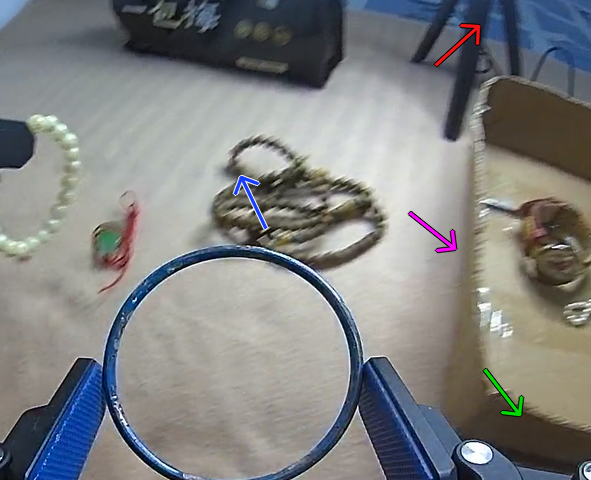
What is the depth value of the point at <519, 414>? 145 mm
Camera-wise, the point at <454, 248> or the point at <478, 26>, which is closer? The point at <454, 248>
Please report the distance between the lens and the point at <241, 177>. 305 mm
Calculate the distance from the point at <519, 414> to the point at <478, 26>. 299 mm
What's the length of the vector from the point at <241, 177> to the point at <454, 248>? 151 mm
